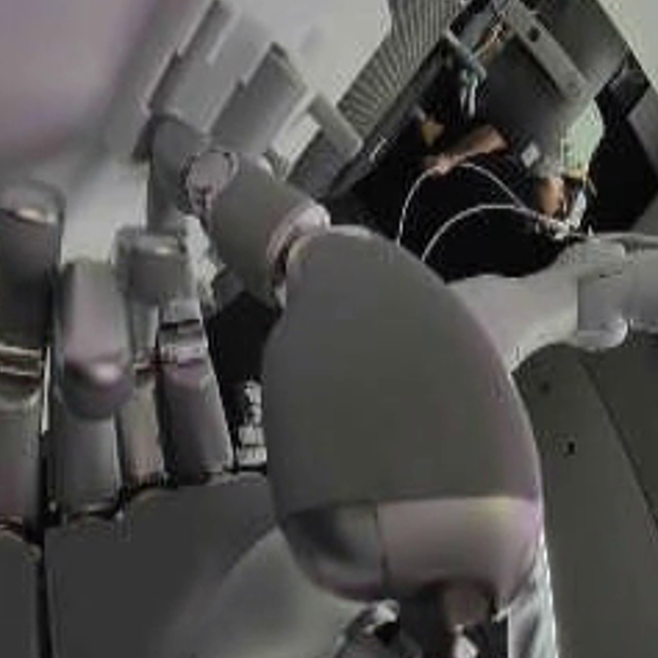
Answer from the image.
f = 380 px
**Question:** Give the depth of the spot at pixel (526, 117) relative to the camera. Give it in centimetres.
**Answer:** 110.8

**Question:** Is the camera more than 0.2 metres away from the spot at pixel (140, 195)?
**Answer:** Nope

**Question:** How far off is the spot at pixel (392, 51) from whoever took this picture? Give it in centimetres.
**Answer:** 37.9

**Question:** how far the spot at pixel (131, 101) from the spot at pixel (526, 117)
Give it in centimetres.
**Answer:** 134.7

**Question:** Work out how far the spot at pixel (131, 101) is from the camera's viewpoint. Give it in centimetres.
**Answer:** 9.4

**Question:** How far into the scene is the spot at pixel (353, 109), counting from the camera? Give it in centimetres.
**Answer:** 42.6

